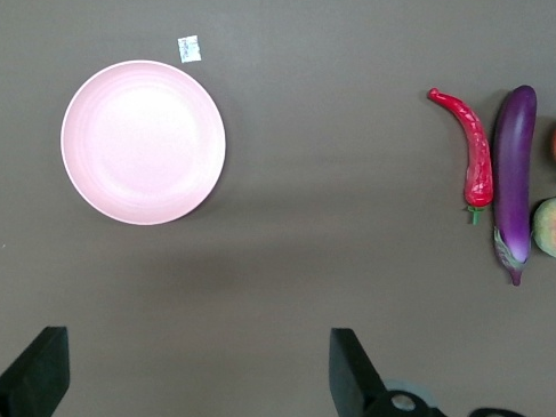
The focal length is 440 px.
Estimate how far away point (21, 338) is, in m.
0.59
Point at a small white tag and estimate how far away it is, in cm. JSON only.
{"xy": [187, 45], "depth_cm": 53.8}
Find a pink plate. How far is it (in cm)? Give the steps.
Pixel: (142, 139)
Edge pixels: (143, 61), (143, 224)
Apparent size = 224 − 61 = 163 px
Real size ≈ 19.7 cm
Depth = focal length × real size / apparent size = 440 × 19.7 / 163 = 53.2 cm
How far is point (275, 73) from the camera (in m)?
0.54
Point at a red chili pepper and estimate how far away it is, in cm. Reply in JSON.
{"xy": [480, 179], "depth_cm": 53.2}
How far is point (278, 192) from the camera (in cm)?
56.1
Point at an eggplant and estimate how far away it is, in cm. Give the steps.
Pixel: (513, 134)
Edge pixels: (508, 271), (516, 88)
Apparent size = √((516 − 508)² + (271 − 88)²) = 183 px
Real size ≈ 22.8 cm
Depth = focal length × real size / apparent size = 440 × 22.8 / 183 = 54.8 cm
